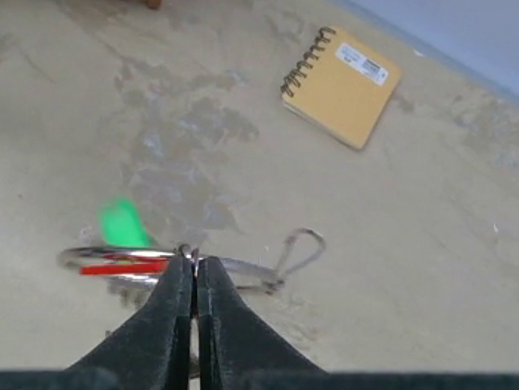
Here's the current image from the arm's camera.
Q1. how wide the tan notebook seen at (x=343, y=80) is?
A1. Maybe 8.4 centimetres.

